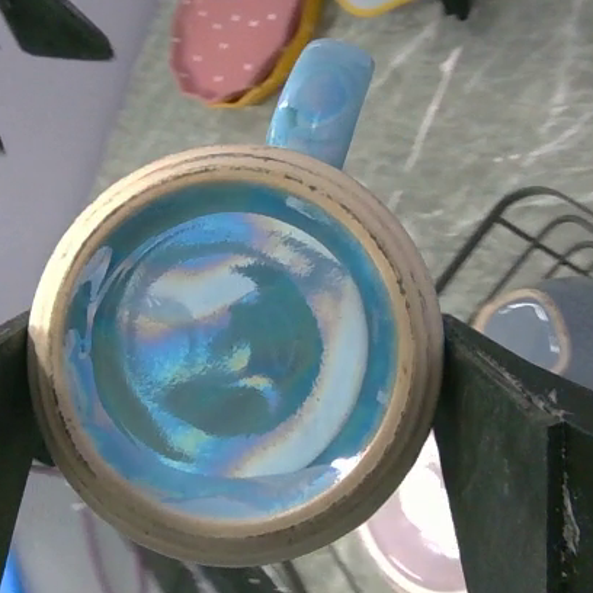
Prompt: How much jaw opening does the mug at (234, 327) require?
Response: 0.078 m.

